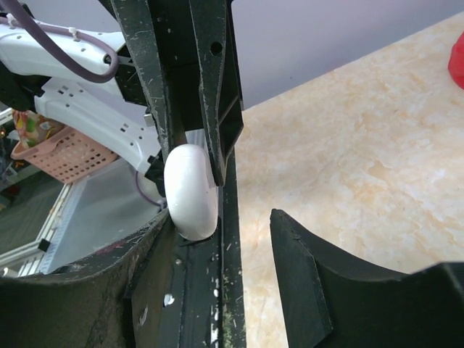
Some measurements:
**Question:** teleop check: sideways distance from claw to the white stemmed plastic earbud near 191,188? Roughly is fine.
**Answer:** 14 mm to the left

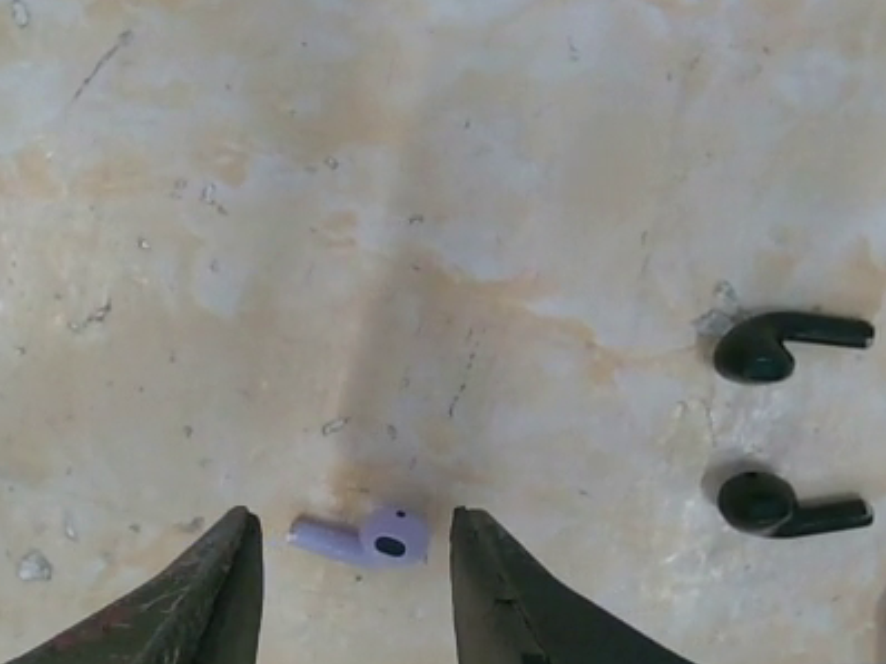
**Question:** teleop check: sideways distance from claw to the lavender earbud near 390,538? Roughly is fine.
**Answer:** 6 mm to the right

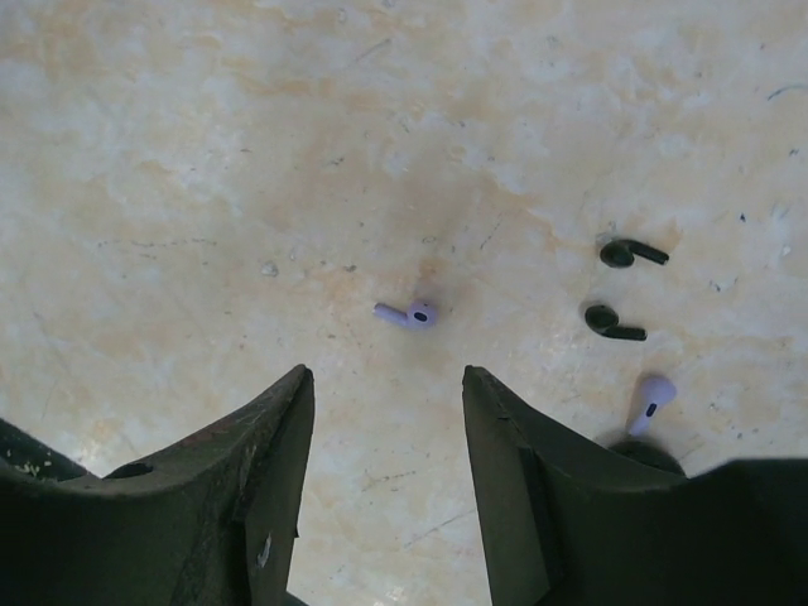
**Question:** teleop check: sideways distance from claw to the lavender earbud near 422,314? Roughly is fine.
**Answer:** 13 mm to the right

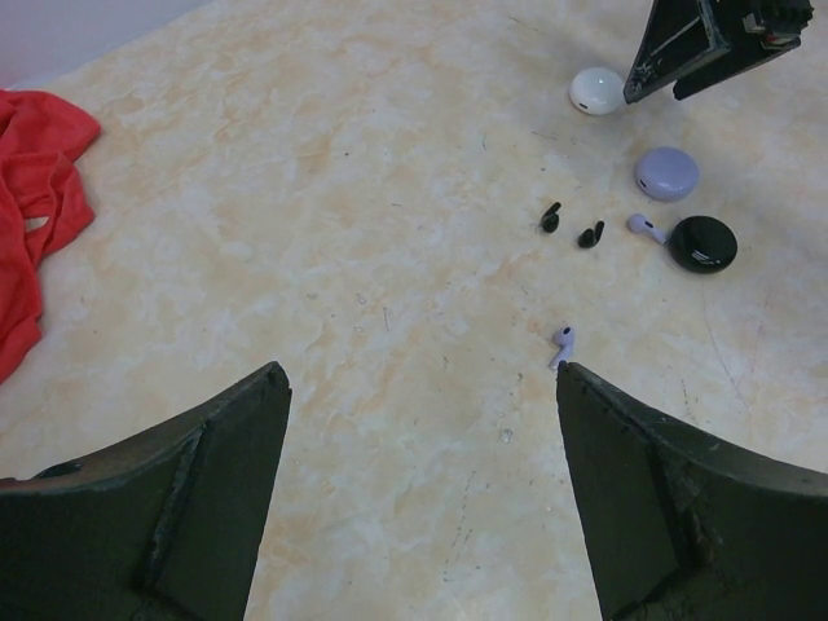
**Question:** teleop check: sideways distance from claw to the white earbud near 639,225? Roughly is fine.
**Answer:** 172 mm to the right

